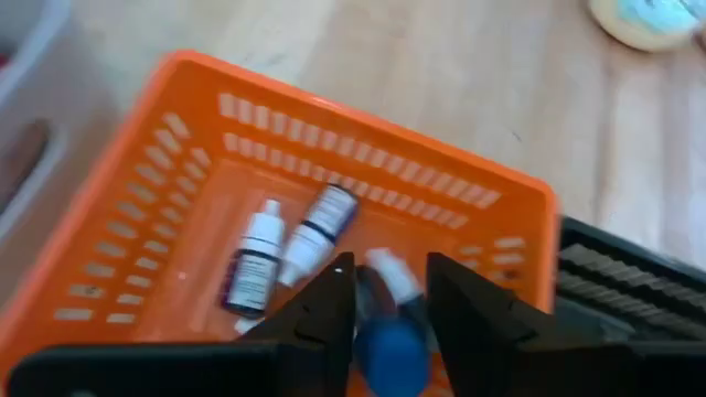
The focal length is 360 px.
Operator: If you stood in front of the camera looking at it, would the orange basket @ (232, 141) be on your left? Return JSON.
Robot: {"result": "no"}
Operator: If the orange basket @ (232, 141) is the target, which direction of camera turn would worsen the aim, left or right? Return JSON.
Robot: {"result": "right"}
